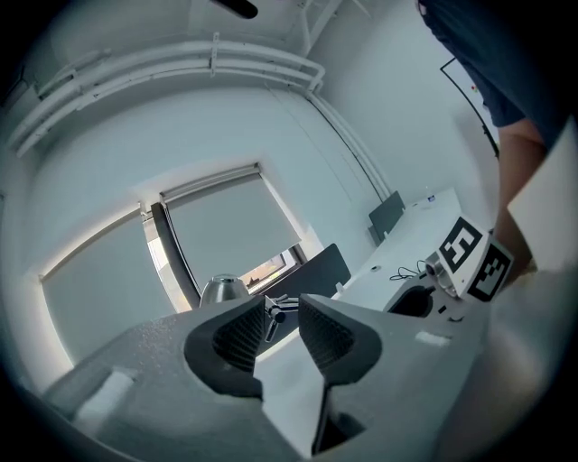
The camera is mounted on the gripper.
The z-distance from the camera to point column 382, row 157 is 1.295 m.
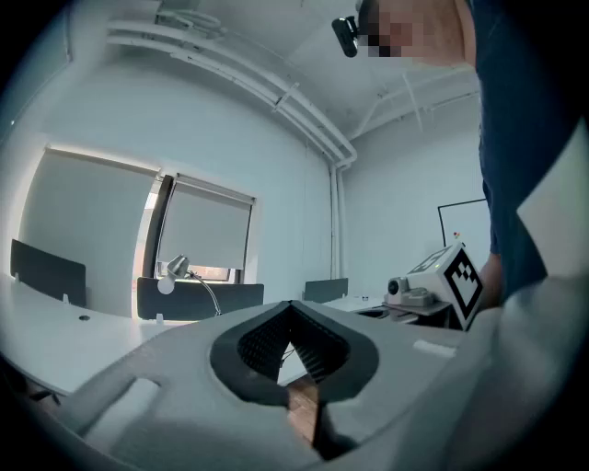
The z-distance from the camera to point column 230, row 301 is 0.803 m.
